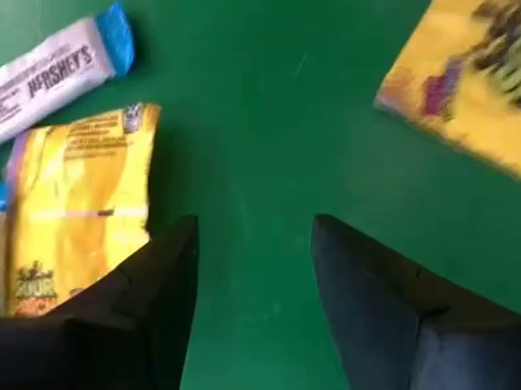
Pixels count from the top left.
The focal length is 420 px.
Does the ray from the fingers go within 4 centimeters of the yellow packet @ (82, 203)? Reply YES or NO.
NO.
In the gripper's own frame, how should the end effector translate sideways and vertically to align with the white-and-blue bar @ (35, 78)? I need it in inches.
Left: 3.3 inches, then up: 1.2 inches.
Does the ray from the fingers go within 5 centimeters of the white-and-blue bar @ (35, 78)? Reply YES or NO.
NO.
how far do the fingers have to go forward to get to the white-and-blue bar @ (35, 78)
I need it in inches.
2.7 inches.
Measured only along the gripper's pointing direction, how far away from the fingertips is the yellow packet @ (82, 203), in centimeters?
3.0 centimeters.
